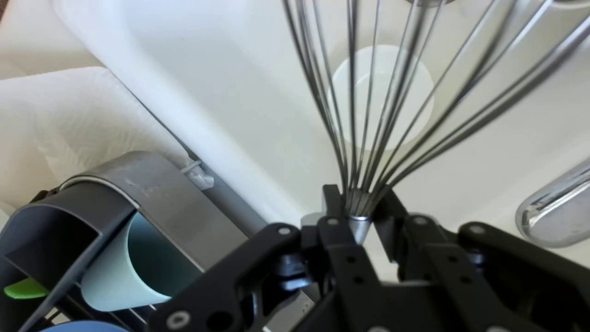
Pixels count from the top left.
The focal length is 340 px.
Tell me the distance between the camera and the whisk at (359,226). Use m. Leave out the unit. 0.153
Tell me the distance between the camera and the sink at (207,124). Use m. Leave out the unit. 0.343
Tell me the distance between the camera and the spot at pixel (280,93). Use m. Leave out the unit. 0.473
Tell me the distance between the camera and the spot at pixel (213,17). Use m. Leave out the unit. 0.462
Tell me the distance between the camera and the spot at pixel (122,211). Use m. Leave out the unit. 0.249
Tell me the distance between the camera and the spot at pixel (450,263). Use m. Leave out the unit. 0.095
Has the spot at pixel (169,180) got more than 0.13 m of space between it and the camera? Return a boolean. true
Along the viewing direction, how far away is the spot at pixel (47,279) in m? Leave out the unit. 0.274
